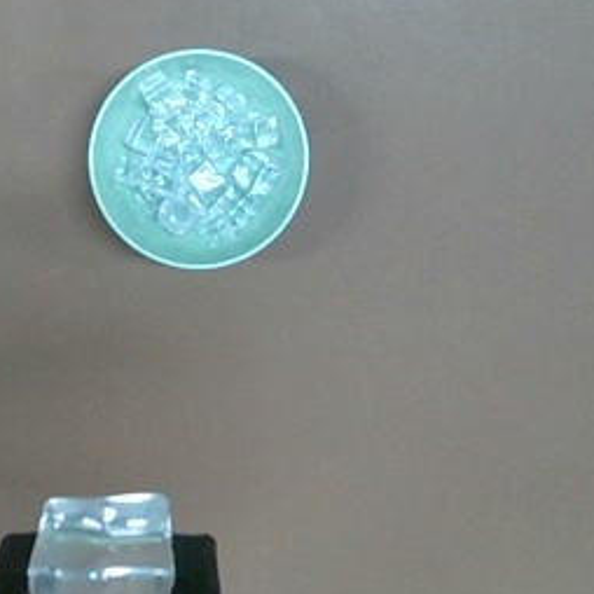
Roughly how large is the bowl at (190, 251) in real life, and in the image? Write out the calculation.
Actual size: about 13.5 cm
Edges: (198, 50), (198, 267)
Apparent size = 267 - 50 = 217 px
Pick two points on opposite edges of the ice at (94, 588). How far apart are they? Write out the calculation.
Actual size: about 2.2 cm
Edges: (29, 588), (171, 588)
Apparent size = 171 - 29 = 142 px
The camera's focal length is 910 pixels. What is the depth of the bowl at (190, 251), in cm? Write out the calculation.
Distance from the camera = focal length * actual size / apparent size = 910 * 13.5 / 217 = 56.6 cm
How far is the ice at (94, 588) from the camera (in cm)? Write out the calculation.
Distance from the camera = focal length * actual size / apparent size = 910 * 2.2 / 142 = 14.1 cm
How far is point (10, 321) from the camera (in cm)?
63.2
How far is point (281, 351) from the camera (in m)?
0.627
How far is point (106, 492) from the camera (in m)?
0.655
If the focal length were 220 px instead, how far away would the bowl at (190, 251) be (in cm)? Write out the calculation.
Distance from the camera = focal length * actual size / apparent size = 220 * 13.5 / 217 = 13.7 cm
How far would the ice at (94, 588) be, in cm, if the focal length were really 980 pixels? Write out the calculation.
Distance from the camera = focal length * actual size / apparent size = 980 * 2.2 / 142 = 15.2 cm
